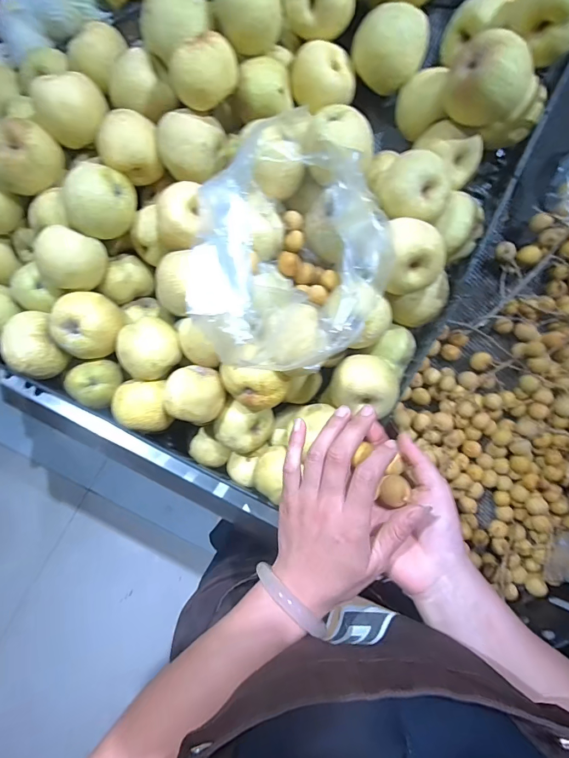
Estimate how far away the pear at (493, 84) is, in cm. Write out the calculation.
Edge pixels: (487, 29), (486, 127)
Physical size ≈ 11.0 cm
Size in the image = √((487 − 486)² + (127 − 29)²) = 98 px
Focal length ≈ 390 px
Depth = focal length × physical size ÷ size in the image = 390 × 11.0 ÷ 98 = 43.8 cm
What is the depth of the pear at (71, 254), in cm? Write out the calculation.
Edge pixels: (33, 258), (108, 258)
Physical size ≈ 9.7 cm
Size in the image = 108 − 33 = 75 px
Depth = focal length × physical size ÷ size in the image = 390 × 9.7 ÷ 75 = 50.4 cm
